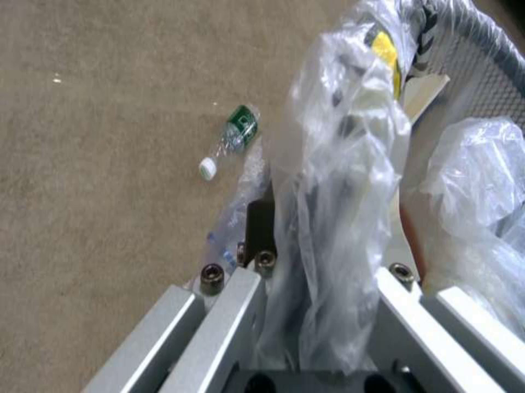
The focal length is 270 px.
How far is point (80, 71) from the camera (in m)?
0.52
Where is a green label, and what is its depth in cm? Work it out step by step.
Pixel: (243, 119)
Opposite edges: (237, 129), (255, 117)
Size in pixels = √((255 − 237)² + (129 − 117)²) = 22 px
Physical size ≈ 4.8 cm
Depth = focal length × physical size / size in pixels = 270 × 4.8 / 22 = 58.9 cm
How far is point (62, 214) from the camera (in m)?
0.42
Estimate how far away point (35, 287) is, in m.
0.38
